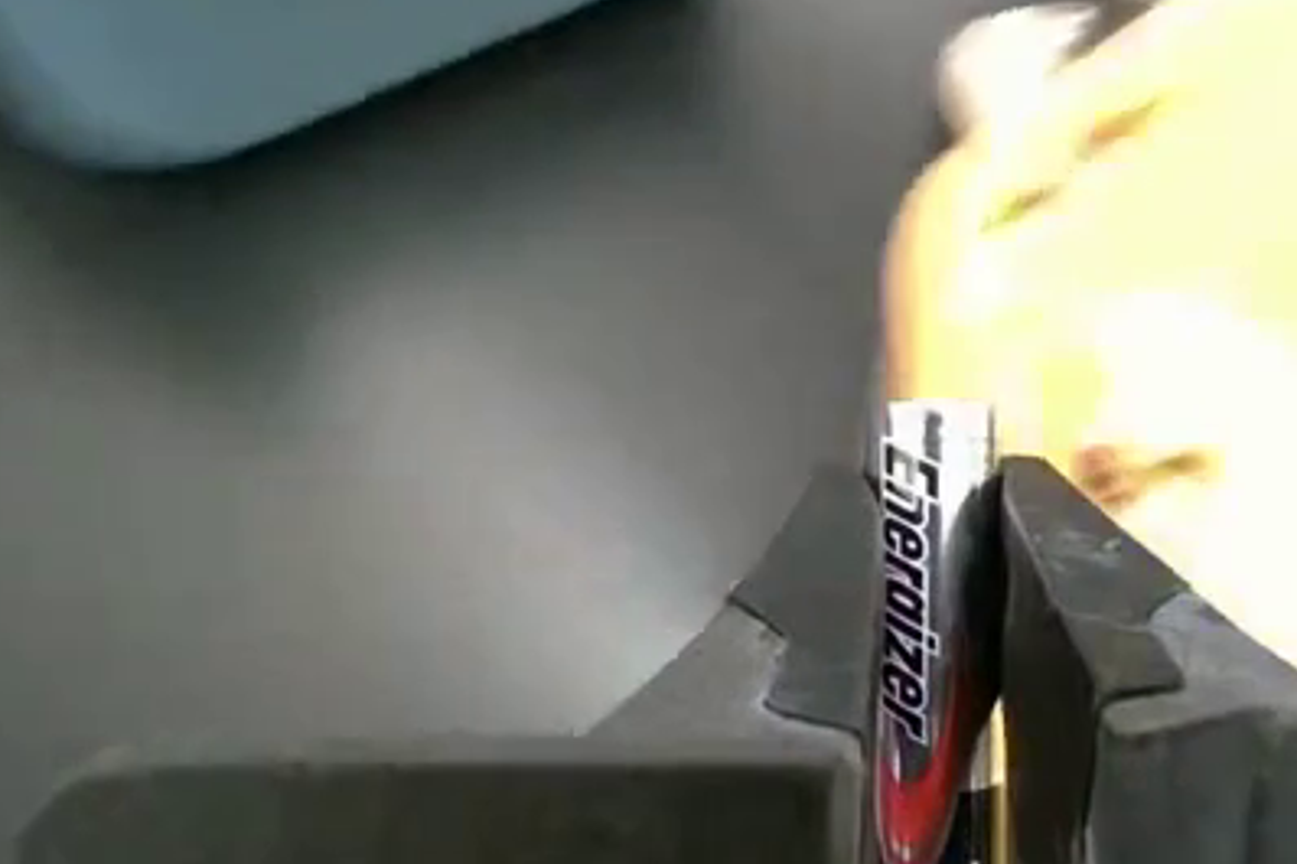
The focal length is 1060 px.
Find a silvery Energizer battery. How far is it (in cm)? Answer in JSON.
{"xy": [946, 588], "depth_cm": 9.7}
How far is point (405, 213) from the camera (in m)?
0.32
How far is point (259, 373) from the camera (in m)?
0.28
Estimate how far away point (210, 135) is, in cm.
28.5
